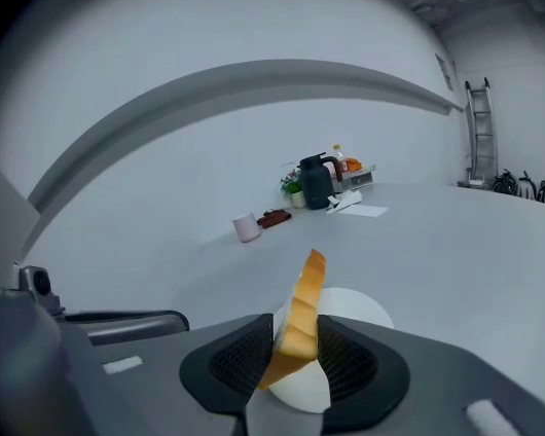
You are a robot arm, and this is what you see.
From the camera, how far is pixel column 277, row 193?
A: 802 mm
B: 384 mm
A
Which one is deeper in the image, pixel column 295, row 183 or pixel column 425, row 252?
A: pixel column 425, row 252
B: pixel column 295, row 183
B
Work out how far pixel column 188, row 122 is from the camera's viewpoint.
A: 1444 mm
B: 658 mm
B
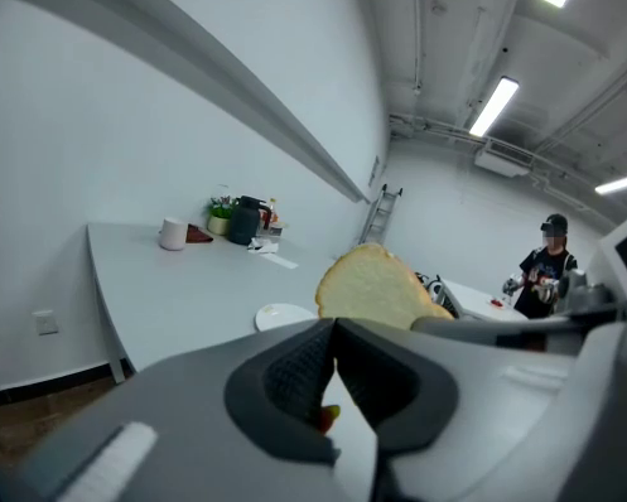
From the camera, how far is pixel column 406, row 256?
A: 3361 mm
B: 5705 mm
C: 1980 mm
A
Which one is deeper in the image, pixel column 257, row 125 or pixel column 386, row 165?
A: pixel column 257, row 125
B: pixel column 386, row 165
B
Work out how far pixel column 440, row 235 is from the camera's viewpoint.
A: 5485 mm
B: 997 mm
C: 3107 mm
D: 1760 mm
C
